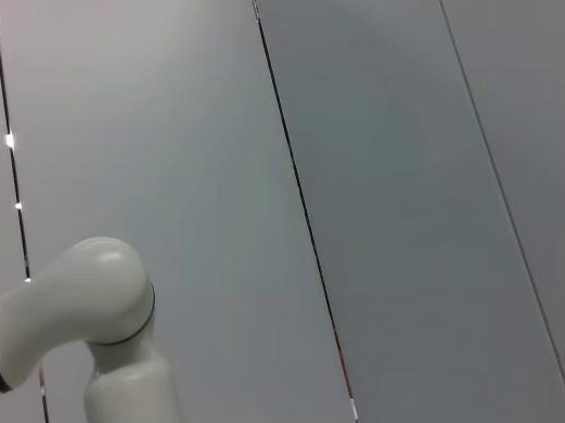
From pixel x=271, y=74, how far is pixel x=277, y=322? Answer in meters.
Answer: 0.406 meters
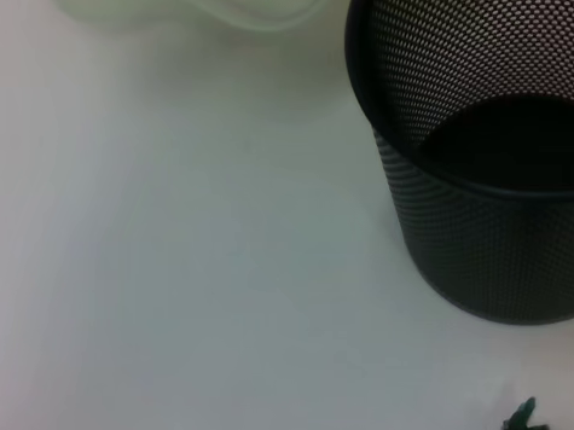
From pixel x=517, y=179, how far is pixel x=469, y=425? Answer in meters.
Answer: 0.081 meters
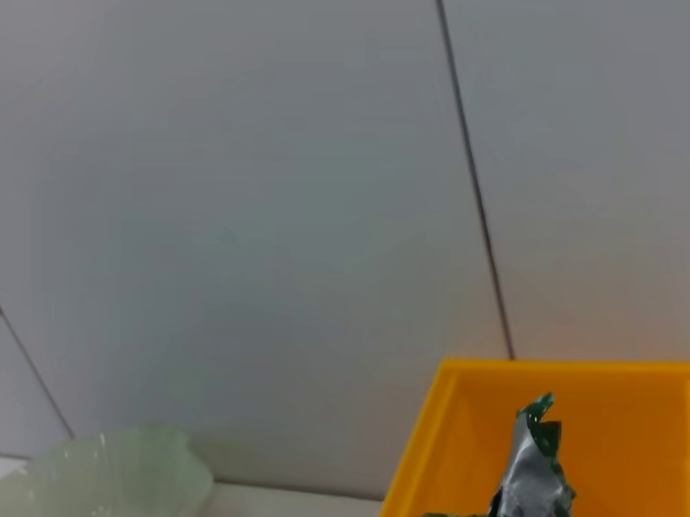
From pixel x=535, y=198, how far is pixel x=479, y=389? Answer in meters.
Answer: 0.120 meters
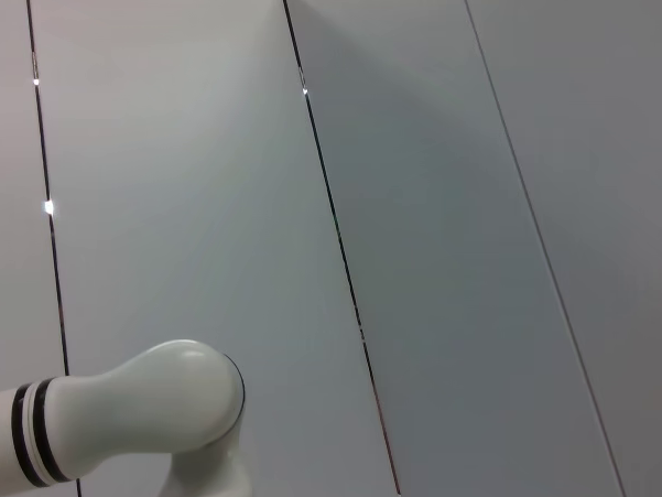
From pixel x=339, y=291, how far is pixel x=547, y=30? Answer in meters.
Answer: 0.493 meters
